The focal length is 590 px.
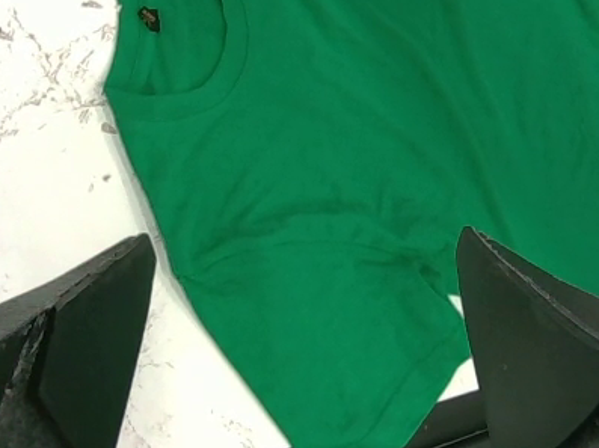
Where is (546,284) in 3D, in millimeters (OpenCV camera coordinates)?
(44, 11, 106)

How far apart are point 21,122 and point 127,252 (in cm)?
26.9

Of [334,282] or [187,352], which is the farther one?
[334,282]

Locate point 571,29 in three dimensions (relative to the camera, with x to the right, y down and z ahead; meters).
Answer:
(0.308, -0.220, 0.645)

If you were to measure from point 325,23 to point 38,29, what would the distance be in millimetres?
221

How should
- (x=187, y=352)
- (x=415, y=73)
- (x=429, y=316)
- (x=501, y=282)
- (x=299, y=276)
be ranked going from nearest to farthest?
(x=501, y=282)
(x=187, y=352)
(x=299, y=276)
(x=429, y=316)
(x=415, y=73)

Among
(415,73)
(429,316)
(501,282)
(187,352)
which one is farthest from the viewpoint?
(415,73)

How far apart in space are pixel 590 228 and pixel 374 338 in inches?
11.28

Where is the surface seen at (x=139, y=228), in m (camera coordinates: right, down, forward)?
(-0.100, 0.002, 0.372)

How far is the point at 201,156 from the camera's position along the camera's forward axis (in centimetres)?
39.5

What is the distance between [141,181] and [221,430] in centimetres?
16.0

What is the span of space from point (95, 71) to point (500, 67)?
0.39 m

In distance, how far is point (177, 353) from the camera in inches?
14.37

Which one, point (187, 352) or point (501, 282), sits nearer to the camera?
point (501, 282)

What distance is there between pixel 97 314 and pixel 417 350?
0.36m

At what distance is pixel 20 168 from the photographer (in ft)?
1.14

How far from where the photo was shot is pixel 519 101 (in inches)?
22.45

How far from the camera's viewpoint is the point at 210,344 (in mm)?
376

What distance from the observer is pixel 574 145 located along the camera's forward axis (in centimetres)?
59.8

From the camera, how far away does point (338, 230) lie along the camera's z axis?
16.60 inches

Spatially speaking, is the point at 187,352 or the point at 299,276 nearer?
the point at 187,352

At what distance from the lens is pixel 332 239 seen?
1.373ft

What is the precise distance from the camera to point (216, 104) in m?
0.41
